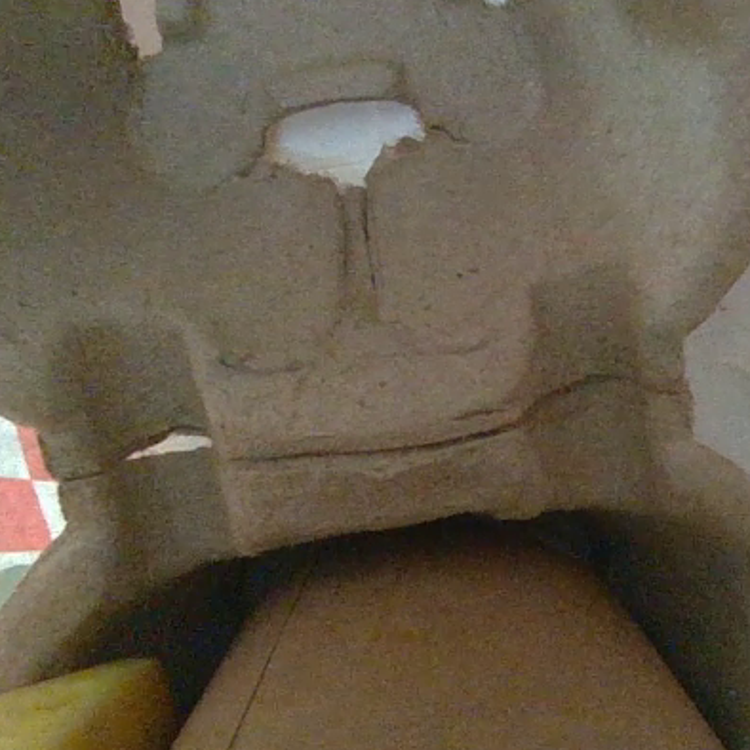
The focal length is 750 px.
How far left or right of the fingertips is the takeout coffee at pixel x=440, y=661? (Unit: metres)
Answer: left: 0.004
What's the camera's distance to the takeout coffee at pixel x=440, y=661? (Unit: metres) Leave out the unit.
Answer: 0.073
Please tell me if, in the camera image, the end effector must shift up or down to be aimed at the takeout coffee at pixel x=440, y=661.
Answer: up
